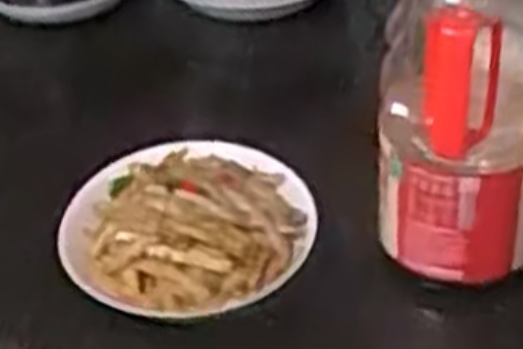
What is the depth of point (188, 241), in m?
0.830
